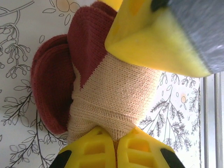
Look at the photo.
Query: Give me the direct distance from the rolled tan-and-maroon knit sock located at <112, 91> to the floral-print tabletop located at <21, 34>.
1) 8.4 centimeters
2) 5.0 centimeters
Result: 1
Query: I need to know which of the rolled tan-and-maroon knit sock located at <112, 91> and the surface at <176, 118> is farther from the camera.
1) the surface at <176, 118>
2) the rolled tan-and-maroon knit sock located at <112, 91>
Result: 1
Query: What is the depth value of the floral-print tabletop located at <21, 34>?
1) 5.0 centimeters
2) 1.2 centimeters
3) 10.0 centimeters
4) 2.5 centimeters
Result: 3
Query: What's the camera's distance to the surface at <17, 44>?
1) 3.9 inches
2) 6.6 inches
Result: 1
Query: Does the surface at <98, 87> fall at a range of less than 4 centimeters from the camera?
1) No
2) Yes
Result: 1
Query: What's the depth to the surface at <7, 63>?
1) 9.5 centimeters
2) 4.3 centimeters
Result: 1
